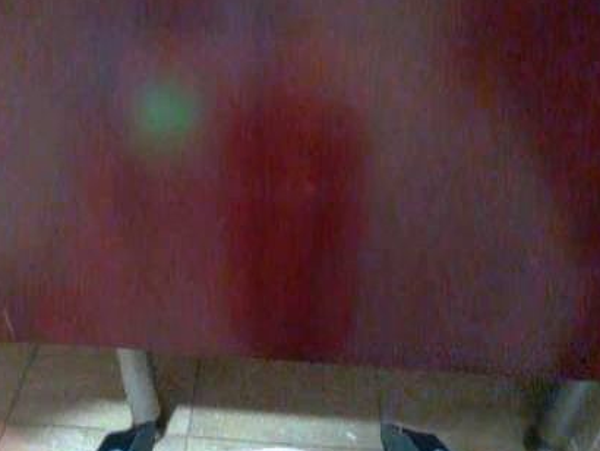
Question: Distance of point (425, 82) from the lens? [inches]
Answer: 16.5

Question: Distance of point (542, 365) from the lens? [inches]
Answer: 23.0

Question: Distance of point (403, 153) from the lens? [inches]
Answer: 17.7

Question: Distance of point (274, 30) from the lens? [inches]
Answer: 15.6

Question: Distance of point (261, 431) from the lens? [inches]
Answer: 29.3

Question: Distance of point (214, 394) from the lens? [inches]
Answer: 30.7

